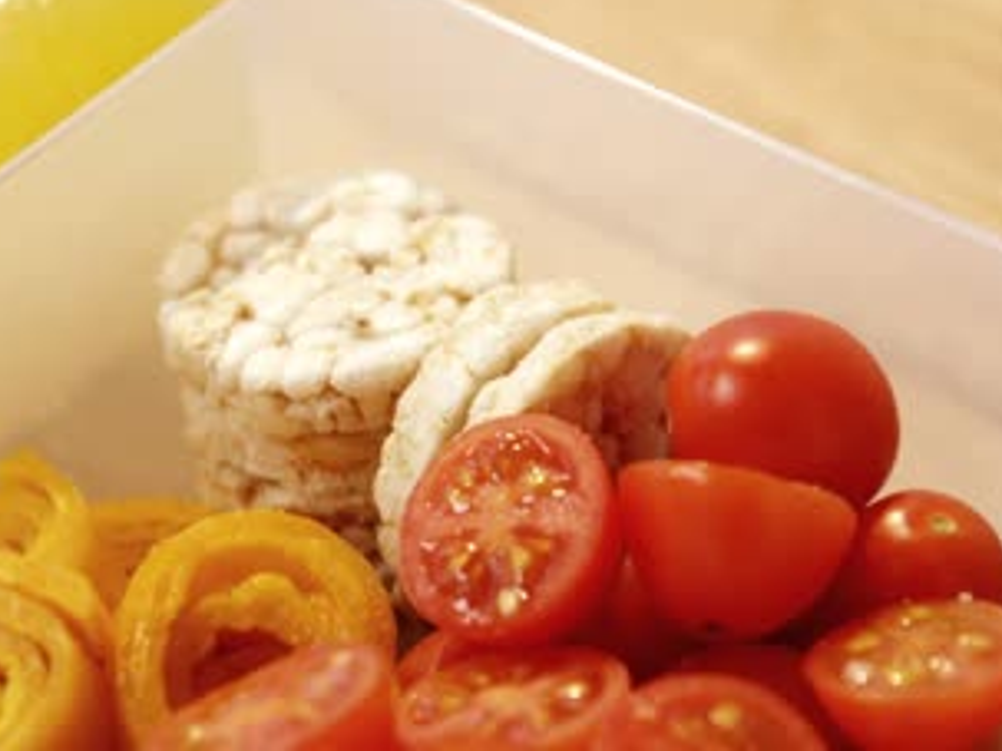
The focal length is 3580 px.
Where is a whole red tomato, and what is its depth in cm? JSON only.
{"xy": [785, 401], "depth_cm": 46.4}
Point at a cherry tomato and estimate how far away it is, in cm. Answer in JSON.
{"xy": [729, 544], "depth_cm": 44.3}
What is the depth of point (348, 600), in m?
0.48
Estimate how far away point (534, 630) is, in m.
0.44
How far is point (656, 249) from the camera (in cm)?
53.5
